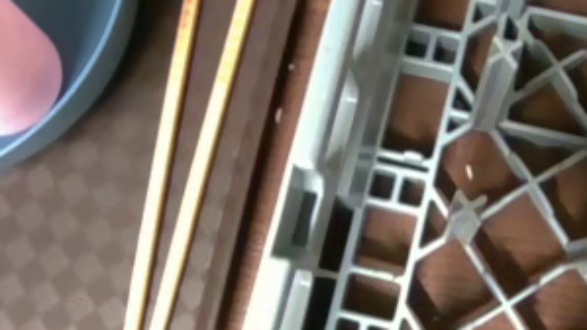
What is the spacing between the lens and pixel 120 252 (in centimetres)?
31.5

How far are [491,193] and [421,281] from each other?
52 millimetres

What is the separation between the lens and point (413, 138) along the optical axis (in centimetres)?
29.5

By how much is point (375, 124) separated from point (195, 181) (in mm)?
89

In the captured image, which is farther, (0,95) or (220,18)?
(220,18)

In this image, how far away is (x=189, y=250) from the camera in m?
0.30

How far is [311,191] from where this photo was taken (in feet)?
0.71

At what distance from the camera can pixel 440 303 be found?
27.9 centimetres

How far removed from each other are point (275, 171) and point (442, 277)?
9.3 centimetres

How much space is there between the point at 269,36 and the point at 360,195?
9.3 cm

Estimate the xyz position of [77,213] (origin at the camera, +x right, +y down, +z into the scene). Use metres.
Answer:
(-0.101, 0.024, 0.324)

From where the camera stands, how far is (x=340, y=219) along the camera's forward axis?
0.28 meters

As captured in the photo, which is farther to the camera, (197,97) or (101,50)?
(197,97)

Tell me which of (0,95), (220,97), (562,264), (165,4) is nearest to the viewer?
(562,264)

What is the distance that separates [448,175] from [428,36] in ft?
0.21

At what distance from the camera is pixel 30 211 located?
1.080 feet

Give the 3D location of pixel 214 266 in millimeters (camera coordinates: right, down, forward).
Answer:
(-35, 47, 299)

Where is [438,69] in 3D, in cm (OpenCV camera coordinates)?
(6.6, -4.3, 28.7)

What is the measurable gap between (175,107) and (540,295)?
19.2cm

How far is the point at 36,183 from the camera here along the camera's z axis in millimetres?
332

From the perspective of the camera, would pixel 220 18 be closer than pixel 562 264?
No

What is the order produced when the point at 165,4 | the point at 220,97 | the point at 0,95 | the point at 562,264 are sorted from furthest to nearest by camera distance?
the point at 165,4, the point at 220,97, the point at 0,95, the point at 562,264

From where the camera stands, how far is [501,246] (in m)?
0.28
